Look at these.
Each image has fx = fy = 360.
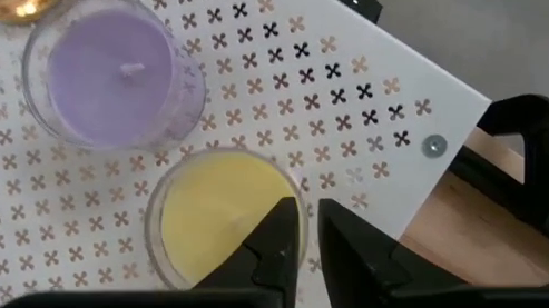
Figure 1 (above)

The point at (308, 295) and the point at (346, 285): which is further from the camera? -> point at (308, 295)
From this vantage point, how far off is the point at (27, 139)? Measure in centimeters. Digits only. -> 15.9
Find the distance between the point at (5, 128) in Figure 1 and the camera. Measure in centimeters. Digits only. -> 15.9
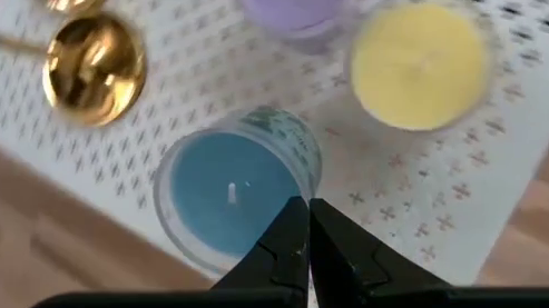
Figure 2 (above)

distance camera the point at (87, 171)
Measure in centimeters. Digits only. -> 21.1
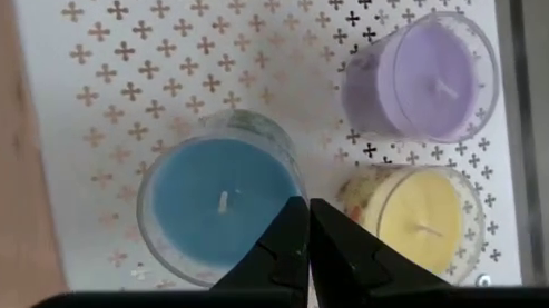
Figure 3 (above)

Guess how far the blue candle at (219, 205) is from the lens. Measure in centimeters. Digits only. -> 10.8
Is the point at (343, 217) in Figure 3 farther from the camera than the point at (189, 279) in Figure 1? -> Nope.
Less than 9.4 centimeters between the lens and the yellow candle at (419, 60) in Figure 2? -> Nope.
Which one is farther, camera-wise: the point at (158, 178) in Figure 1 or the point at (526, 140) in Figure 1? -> point at (526, 140) in Figure 1
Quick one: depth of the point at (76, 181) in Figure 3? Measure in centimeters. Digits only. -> 13.7
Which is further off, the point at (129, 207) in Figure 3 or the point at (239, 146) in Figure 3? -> point at (129, 207) in Figure 3
